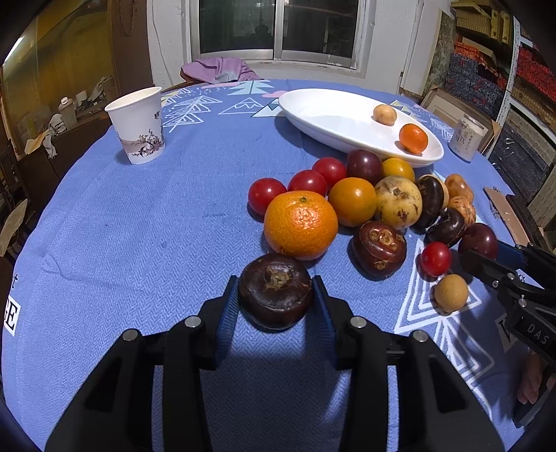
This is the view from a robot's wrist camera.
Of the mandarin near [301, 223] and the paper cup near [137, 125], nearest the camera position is the mandarin.
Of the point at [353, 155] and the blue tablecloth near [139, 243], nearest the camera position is the blue tablecloth near [139, 243].
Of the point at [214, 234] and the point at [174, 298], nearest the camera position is the point at [174, 298].
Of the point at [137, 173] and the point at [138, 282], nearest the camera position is the point at [138, 282].
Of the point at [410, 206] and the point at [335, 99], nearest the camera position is the point at [410, 206].
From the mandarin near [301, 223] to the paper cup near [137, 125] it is 21 cm.
